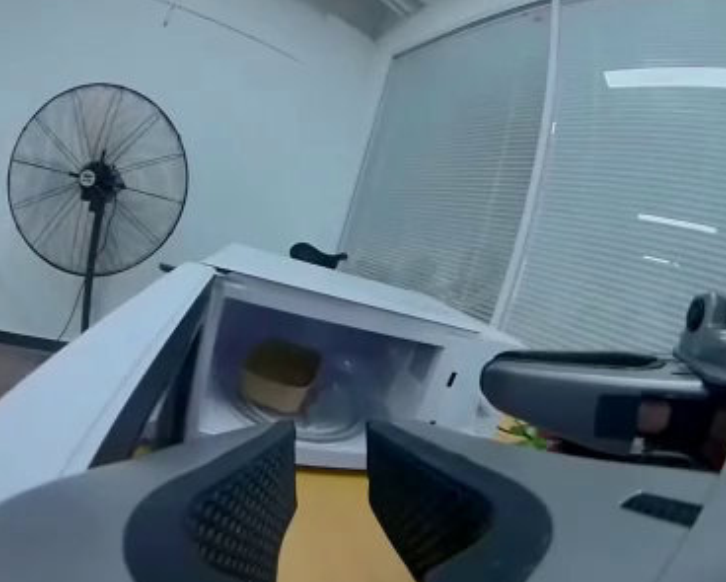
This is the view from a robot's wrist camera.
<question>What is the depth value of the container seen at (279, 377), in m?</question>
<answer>0.410 meters.</answer>
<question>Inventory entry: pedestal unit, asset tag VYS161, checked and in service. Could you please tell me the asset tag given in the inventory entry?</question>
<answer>The asset tag is VYS161.</answer>
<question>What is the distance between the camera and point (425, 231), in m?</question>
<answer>1.337 meters.</answer>
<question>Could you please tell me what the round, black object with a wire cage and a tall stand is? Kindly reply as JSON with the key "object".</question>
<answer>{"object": "fan"}</answer>
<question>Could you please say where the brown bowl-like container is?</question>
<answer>Inside the open microwave</answer>
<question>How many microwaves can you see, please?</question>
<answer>There is one microwave.</answer>
